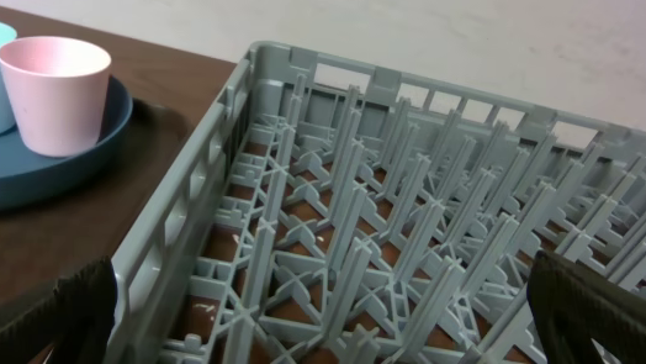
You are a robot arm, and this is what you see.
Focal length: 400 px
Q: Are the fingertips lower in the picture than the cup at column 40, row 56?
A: yes
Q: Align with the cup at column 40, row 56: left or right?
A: left
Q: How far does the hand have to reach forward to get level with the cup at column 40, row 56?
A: 10.3 in
